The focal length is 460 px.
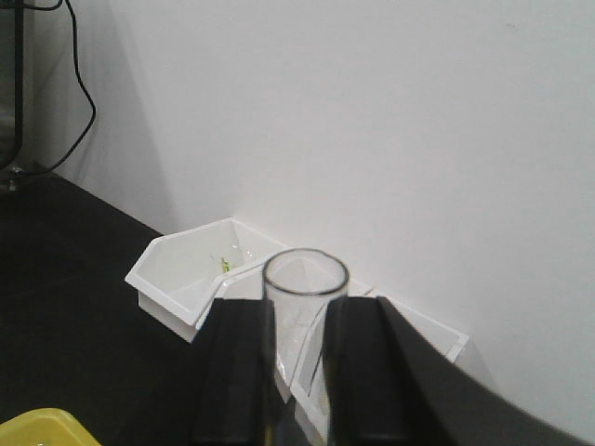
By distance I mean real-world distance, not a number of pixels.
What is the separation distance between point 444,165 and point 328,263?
0.570 m

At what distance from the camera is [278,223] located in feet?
2.707

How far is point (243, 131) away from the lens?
2.740 feet

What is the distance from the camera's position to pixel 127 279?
0.714 meters

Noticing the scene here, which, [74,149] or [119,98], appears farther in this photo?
[74,149]

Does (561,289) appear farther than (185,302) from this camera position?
No

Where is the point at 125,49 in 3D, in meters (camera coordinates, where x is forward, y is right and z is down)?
(0.973, -0.363, -0.332)

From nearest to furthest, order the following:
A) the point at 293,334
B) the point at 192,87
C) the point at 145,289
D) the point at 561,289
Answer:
the point at 293,334, the point at 561,289, the point at 145,289, the point at 192,87

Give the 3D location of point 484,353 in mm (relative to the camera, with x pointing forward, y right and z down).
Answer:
(655, 264, 207)

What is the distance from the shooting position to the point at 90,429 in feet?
1.699

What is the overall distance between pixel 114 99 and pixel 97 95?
6.2 centimetres

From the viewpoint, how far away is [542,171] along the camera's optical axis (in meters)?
0.579

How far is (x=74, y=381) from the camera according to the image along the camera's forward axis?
579mm

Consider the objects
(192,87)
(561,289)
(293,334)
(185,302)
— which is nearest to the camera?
(293,334)

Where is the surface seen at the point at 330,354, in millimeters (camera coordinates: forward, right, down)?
(97, 7, 31)

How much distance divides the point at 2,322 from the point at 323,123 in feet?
1.810

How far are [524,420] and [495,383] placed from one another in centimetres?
66.7

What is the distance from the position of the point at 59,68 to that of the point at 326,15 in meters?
0.727

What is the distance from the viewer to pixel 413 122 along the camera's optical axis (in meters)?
0.658

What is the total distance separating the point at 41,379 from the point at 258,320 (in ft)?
1.933

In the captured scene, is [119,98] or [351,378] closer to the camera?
[351,378]

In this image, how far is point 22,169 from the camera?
41.39 inches

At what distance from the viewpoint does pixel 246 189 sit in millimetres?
852
